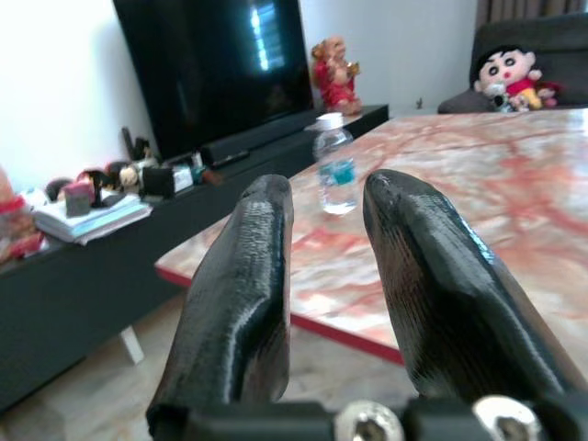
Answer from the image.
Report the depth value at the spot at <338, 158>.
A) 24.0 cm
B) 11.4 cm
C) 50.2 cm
C)
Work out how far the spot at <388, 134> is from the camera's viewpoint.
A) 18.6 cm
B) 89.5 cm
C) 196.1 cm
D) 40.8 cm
B)
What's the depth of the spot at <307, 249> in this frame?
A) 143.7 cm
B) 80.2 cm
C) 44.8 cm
C)
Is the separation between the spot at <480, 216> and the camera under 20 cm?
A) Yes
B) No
B)
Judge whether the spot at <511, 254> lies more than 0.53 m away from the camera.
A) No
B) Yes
A)
